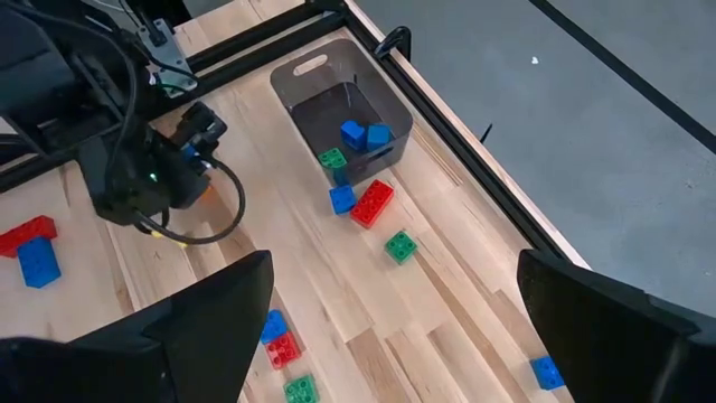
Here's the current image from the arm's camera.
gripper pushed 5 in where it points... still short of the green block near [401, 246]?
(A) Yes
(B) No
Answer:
A
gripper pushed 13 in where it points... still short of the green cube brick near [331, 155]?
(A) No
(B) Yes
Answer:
B
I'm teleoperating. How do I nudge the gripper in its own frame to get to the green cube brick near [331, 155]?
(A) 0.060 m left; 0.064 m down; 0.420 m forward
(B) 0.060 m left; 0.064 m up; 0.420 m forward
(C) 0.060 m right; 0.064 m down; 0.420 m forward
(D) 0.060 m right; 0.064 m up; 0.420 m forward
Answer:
A
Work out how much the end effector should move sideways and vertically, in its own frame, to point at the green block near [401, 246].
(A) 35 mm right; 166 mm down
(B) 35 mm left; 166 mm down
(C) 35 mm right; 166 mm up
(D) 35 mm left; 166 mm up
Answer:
A
